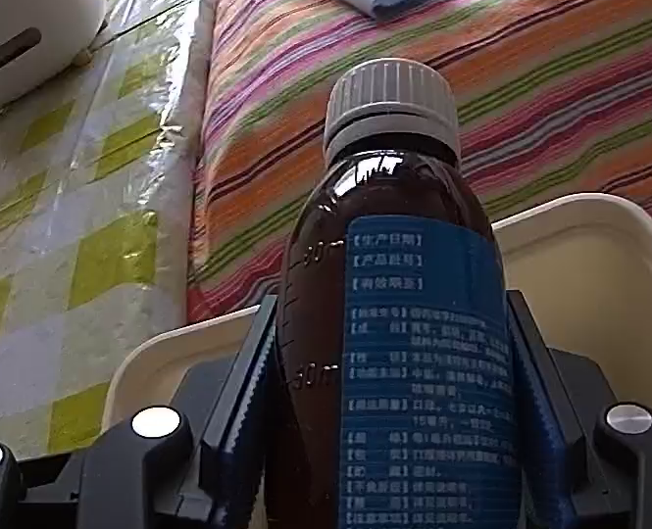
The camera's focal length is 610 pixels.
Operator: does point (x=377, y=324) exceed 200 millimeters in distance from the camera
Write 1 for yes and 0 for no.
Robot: 0
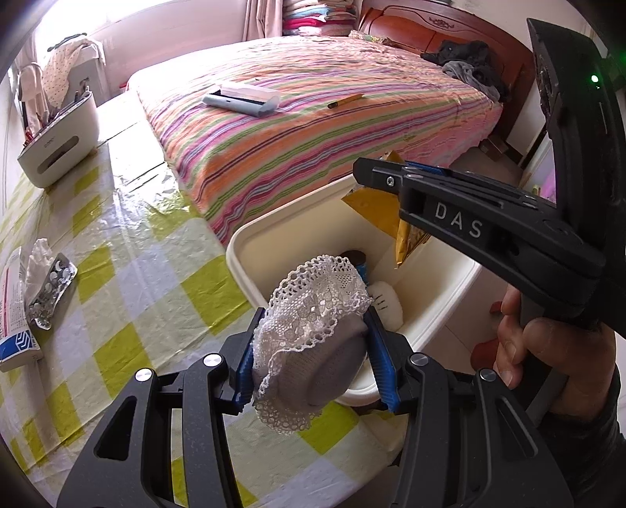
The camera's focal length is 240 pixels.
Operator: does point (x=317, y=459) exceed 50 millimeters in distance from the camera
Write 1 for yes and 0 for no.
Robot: 1
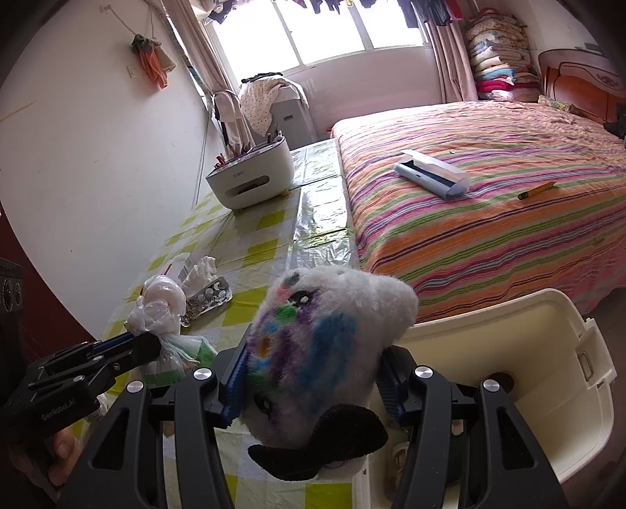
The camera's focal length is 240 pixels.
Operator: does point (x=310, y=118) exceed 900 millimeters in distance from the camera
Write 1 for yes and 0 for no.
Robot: 1
